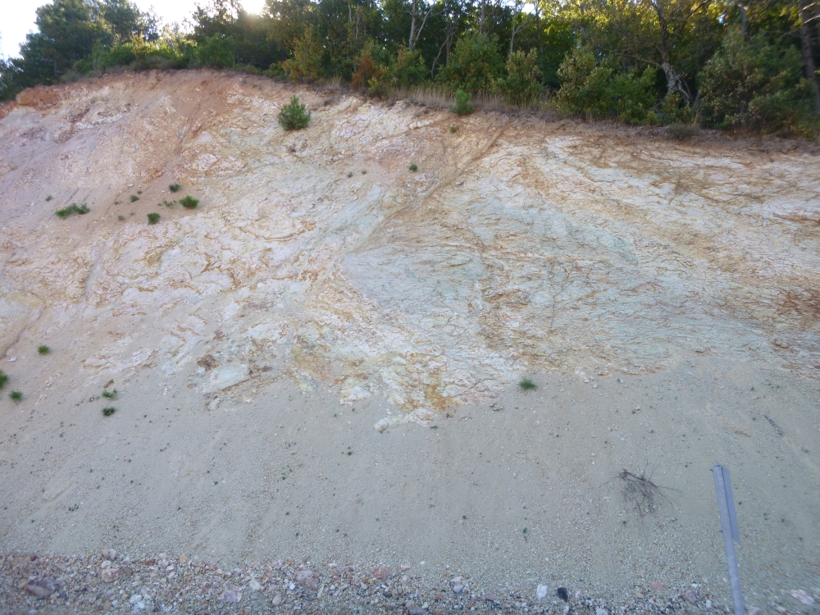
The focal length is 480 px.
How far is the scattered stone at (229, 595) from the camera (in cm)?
560.5
